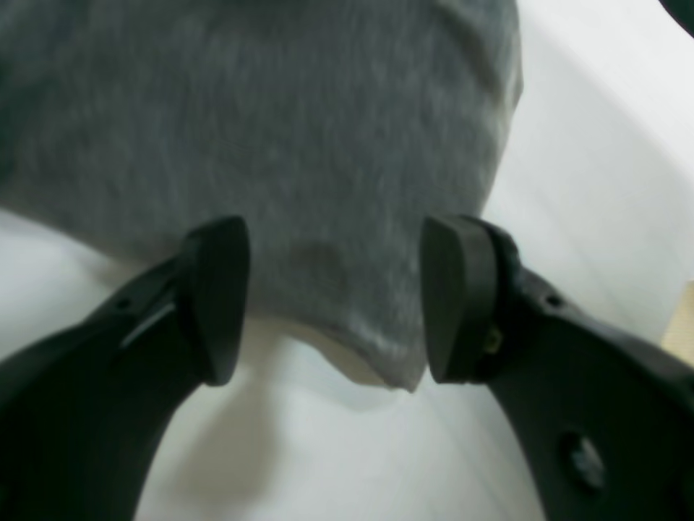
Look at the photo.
- The surface at (216,417) is how far from the camera? Tell me briefly.
- About 0.154m from the camera.
- The surface at (654,327) is how far from the camera? Tell me briefly.
- About 0.216m from the camera.
- The surface at (345,488) is how far from the camera? Tell me briefly.
- About 0.163m from the camera.
- The surface at (193,481) is how far from the camera? Tell me briefly.
- About 0.149m from the camera.
- The surface at (605,417) is how far from the camera? Tell me briefly.
- About 0.062m from the camera.
- The surface at (227,477) is how far from the camera? Tell me briefly.
- About 0.152m from the camera.
- How far back from the lens is the surface at (674,87)? Answer in a sentence.
- I'd estimate 0.243m.
- Tell me how far it is between the surface at (654,327) and the surface at (227,477). Tell me briefly.
- Estimated: 0.232m.
